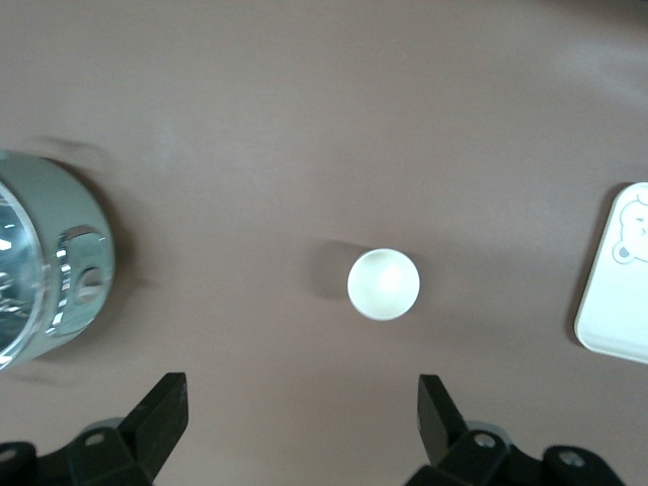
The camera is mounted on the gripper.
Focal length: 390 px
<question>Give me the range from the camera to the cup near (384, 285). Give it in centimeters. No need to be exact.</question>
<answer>43 centimeters</answer>
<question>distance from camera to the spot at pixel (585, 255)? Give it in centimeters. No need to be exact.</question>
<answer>50 centimeters</answer>
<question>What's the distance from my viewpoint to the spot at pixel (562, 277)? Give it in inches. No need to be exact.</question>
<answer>20 inches</answer>
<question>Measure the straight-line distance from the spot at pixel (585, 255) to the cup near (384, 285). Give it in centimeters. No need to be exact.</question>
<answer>28 centimeters</answer>
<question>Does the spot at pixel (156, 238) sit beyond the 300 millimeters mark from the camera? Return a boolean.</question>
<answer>true</answer>
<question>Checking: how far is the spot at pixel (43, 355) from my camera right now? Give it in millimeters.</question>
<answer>520 millimeters</answer>
